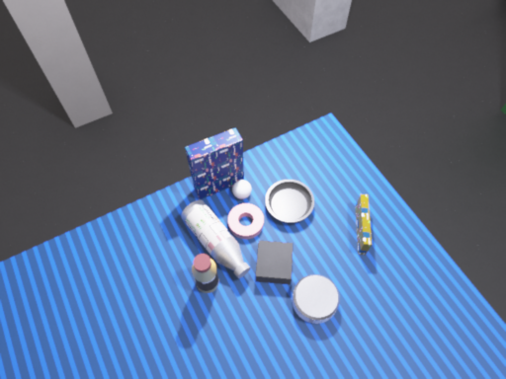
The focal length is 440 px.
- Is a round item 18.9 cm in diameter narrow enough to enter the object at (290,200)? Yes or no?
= No.
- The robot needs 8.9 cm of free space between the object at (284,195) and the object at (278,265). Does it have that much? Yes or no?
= No.
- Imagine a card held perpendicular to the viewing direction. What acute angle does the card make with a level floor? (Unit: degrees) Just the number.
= 30
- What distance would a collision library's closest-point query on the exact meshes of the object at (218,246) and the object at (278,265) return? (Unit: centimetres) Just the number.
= 1.0
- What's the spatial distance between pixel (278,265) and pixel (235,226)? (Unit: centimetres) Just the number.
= 12.2
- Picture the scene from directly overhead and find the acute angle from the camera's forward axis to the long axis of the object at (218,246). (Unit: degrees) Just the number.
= 39
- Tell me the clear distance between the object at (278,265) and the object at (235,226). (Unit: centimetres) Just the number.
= 2.1
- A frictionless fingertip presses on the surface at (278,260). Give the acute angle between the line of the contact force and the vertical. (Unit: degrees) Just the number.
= 0
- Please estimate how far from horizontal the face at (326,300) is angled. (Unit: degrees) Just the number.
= 0
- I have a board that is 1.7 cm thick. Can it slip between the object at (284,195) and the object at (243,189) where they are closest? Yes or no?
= Yes.
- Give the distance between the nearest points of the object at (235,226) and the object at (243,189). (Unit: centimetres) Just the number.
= 1.4
